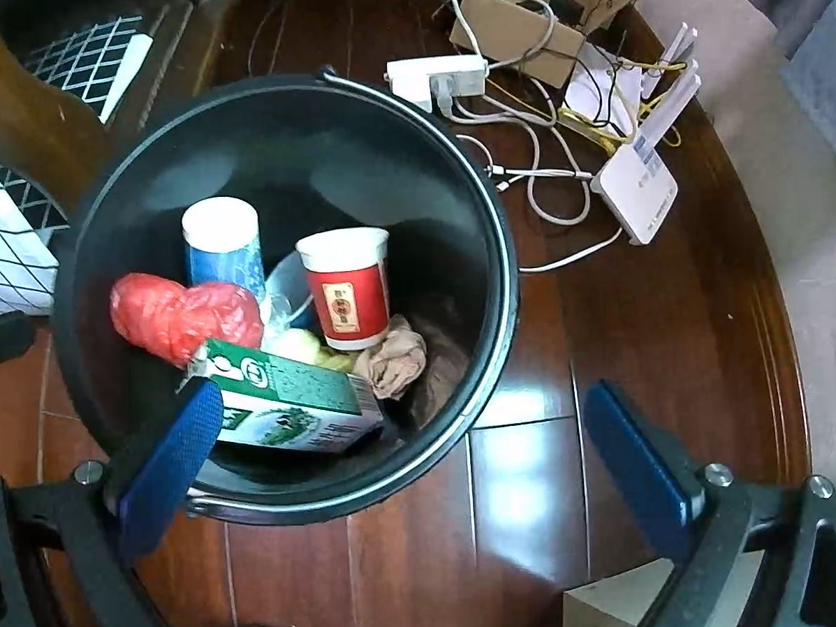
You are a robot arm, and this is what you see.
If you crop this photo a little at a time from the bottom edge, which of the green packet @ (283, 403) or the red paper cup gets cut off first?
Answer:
the green packet
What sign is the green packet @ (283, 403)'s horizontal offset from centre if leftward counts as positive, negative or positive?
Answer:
positive
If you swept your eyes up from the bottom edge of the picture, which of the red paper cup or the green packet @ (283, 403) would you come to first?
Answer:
the green packet
